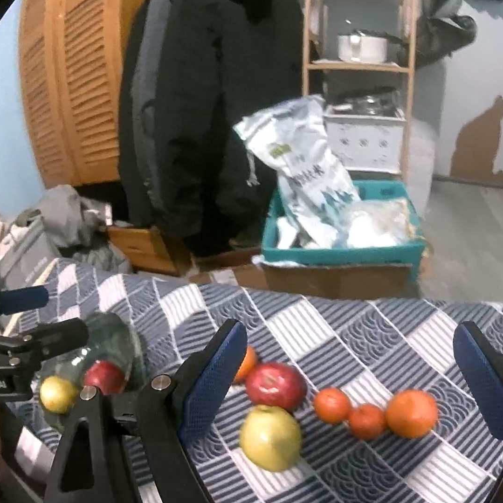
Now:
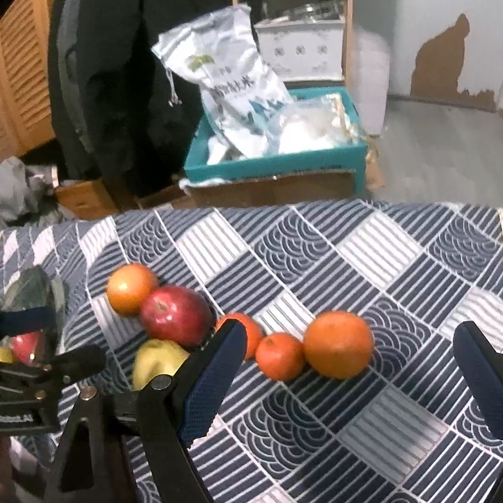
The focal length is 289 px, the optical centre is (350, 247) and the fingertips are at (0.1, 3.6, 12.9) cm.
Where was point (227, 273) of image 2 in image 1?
[315, 353]
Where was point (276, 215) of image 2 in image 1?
[358, 309]
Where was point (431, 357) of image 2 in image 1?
[476, 423]
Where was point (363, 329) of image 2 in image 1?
[433, 403]
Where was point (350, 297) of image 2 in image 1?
[417, 377]
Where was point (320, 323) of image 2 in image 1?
[401, 398]
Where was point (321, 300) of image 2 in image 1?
[395, 379]
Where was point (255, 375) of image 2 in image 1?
[342, 434]
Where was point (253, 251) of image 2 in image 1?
[339, 337]
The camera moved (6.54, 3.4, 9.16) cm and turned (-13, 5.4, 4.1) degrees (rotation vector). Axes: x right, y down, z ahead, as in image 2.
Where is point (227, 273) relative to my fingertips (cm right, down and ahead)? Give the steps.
Match in image 1: (315, 353)
Lens distortion: too large to triangulate
Estimated depth: about 31.5 cm
Right of the camera: about -14.4 cm
Down from the camera: about 3.1 cm
From the fingertips = (right, down, depth) - fingertips = (-14.4, 3.1, 31.5) - (0.1, 3.6, 12.9) = (-14.5, -0.5, 18.6) cm
Would closing now pinch that exact spot? no
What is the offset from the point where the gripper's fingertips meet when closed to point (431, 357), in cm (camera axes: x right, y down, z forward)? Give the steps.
Match in image 1: (476, 423)
Lens distortion: too large to triangulate
Estimated depth: about 25.9 cm
Right of the camera: about 8.0 cm
Down from the camera: about 10.8 cm
From the fingertips = (right, down, depth) - fingertips = (8.0, 10.8, 25.9) - (0.1, 3.6, 12.9) = (7.9, 7.2, 13.0) cm
Would closing now pinch that exact spot? no
